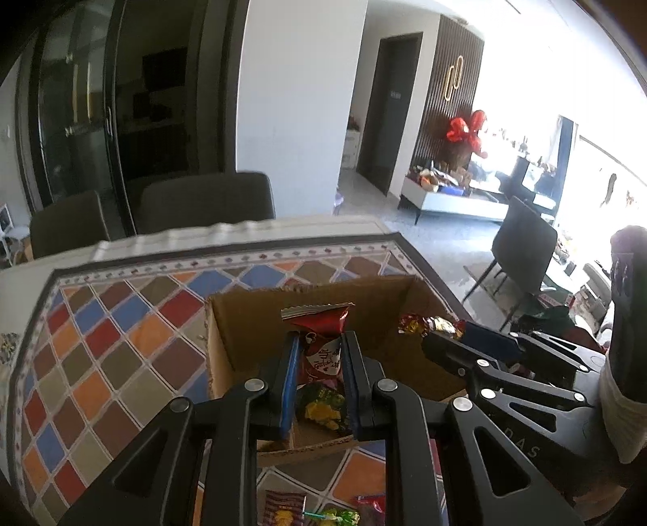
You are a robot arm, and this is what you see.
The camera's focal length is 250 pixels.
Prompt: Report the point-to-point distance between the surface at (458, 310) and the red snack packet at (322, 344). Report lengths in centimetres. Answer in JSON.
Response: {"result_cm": 44}

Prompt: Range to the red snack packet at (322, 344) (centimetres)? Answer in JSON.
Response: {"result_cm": 12}

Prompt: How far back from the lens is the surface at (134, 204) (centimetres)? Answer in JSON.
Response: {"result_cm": 201}

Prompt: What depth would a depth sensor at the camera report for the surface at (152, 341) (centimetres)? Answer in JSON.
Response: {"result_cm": 32}

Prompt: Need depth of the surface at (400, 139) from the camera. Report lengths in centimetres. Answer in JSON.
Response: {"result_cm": 249}

